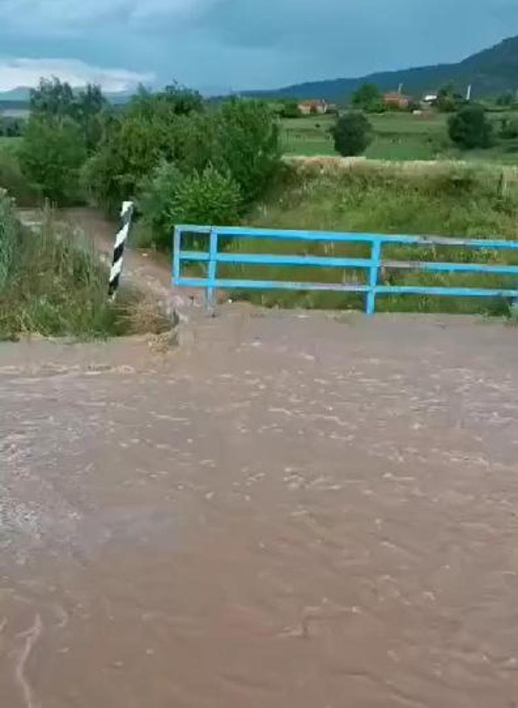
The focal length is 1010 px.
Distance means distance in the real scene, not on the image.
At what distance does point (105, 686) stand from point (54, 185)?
28165mm

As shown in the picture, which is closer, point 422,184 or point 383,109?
point 422,184

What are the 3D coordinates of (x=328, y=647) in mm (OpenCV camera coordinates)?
(298, 1257, 4312)

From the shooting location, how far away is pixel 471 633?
14.6 ft

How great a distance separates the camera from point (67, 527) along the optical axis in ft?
18.2

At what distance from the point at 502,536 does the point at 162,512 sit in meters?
1.91

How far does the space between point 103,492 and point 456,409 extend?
3.32m

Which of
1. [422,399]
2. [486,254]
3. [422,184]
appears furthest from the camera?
[422,184]

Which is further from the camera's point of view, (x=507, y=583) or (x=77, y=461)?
(x=77, y=461)

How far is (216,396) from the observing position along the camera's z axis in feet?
27.8

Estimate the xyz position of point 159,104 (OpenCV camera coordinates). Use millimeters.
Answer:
(-2645, -6608, 26703)

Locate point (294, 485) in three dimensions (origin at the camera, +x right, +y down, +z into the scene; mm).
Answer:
(223, 817, 6250)

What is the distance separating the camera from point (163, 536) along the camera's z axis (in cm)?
542

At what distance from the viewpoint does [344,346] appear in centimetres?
1044

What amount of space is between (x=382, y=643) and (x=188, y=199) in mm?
15099

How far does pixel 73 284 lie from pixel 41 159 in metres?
19.7

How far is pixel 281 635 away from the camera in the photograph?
14.4 ft

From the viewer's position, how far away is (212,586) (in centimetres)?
484

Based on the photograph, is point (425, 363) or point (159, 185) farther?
point (159, 185)

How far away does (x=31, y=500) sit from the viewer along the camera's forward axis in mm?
5949

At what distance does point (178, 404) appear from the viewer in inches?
323

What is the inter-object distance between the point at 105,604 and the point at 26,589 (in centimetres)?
42

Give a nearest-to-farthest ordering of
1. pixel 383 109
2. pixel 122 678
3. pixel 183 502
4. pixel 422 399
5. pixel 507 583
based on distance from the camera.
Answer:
pixel 122 678, pixel 507 583, pixel 183 502, pixel 422 399, pixel 383 109
